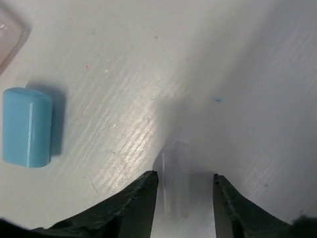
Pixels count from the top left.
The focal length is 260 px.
the light-blue eraser at [27, 126] real-world length	4 centimeters
depth of the light-blue eraser at [27, 126]	13 centimeters
